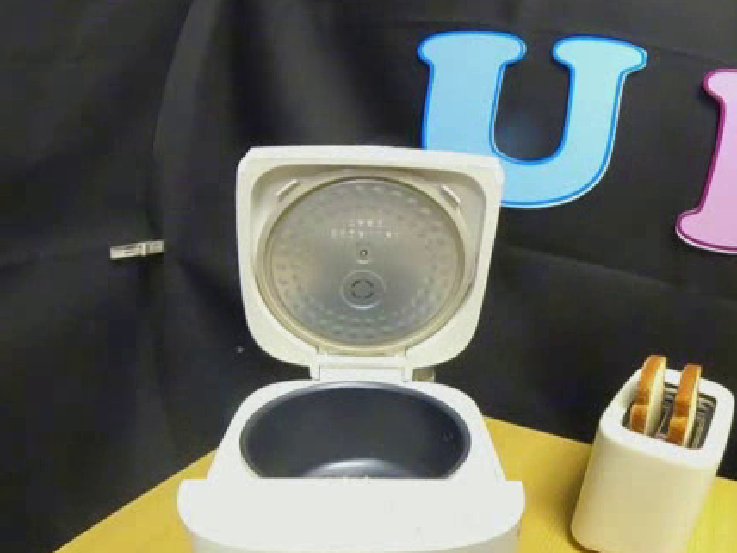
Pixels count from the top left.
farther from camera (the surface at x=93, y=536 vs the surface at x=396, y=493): surface at x=93, y=536
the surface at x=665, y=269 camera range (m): 0.653
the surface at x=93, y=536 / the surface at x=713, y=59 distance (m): 0.985
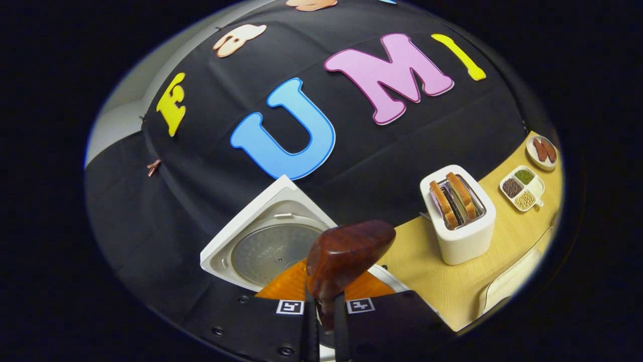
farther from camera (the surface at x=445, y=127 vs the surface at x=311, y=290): surface at x=445, y=127
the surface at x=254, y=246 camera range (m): 0.210
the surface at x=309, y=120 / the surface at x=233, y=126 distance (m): 0.255
